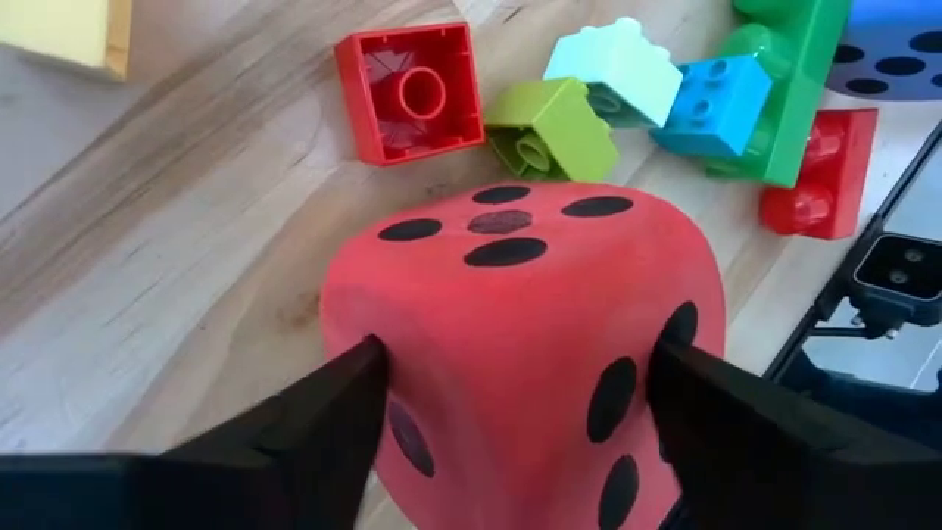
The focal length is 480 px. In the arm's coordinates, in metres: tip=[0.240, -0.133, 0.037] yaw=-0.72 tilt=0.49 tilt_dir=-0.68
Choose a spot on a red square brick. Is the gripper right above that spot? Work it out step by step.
Red square brick: pixel (414, 92)
Spot straight below the gripper: (519, 352)
Gap right in the image ≈ -0.004 m
Gap up in the image ≈ 0.058 m
Image right, in the arm's axes = (cos(yaw), sin(yaw)) = (cos(-0.72), sin(-0.72)) = (0.752, -0.659)
Image up, in the arm's axes = (-sin(yaw), cos(yaw)) = (0.659, 0.752)
Move = gap right * image right + gap up * image up = -0.004 * (0.752, -0.659) + 0.058 * (0.659, 0.752) = (0.035, 0.046) m
New position = tip + move = (0.240, -0.133) + (0.035, 0.046) = (0.275, -0.087) m
Distance to move = sqrt(0.035^2 + 0.046^2) = 0.058 m
Lined up (within 0.02 m)? 0.058 >= 0.02, so no
